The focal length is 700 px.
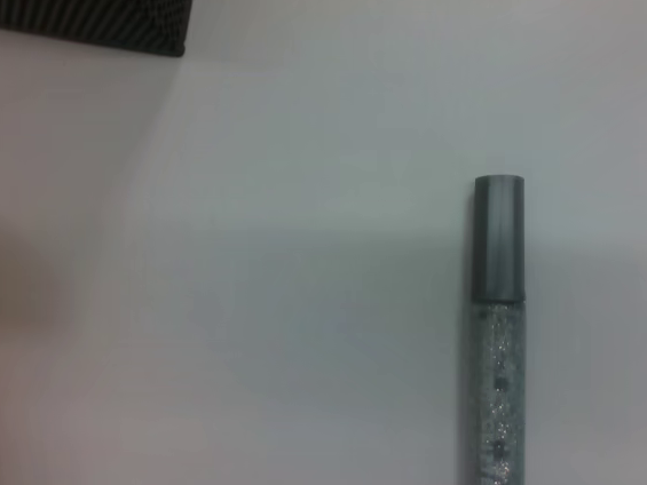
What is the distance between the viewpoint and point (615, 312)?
189 mm

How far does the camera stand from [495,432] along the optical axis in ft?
0.578

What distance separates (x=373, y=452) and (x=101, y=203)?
10.4 cm

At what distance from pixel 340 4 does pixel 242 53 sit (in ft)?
0.102

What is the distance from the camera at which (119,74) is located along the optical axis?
0.662ft

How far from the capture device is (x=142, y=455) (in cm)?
19.6

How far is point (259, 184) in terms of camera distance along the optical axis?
197 millimetres

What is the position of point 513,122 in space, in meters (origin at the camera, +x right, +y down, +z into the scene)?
(0.053, -0.033, 0.193)

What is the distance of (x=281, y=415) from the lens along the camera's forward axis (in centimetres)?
19.4

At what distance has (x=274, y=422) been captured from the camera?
194 mm

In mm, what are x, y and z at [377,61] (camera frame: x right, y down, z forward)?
(15, -51, 197)

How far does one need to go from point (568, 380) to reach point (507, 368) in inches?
0.94

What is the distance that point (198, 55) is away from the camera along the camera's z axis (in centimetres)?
20.0

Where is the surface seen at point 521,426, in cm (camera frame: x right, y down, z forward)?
(5.0, 4.7, 17.8)

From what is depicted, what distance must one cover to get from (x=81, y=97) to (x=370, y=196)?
0.087 meters

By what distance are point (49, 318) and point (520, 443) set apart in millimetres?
132

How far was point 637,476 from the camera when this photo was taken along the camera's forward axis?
7.35 inches

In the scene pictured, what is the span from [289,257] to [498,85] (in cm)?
7.6
